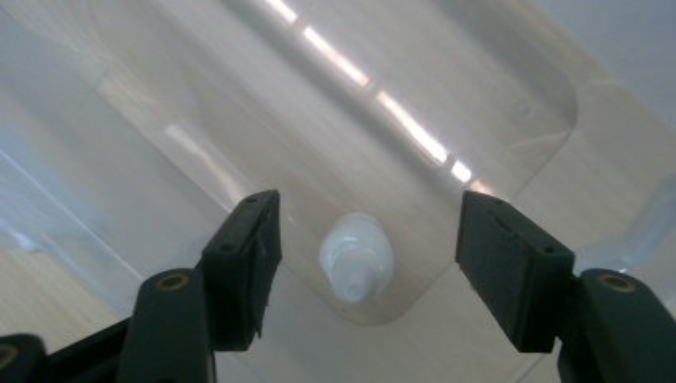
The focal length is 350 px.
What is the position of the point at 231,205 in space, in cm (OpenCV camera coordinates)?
(-5.9, 0.8, 19.3)

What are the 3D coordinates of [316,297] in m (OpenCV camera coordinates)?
(-0.012, 0.060, 0.194)

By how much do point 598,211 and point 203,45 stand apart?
23.2cm

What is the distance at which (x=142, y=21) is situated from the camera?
0.623 ft

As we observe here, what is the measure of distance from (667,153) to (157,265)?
0.284 m

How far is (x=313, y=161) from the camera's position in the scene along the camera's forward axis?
0.190 m

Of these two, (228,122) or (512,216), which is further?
(228,122)

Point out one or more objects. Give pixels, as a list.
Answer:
- small white bottle [356, 256]

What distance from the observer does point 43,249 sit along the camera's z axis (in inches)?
7.88

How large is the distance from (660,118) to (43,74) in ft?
1.105

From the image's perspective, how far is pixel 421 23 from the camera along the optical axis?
183mm

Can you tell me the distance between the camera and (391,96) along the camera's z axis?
186 mm

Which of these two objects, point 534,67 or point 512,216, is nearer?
point 512,216

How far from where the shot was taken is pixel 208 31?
0.188 m

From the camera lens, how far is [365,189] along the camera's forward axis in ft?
0.621

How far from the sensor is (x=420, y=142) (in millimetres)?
186

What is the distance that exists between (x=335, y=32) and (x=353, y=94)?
0.113ft
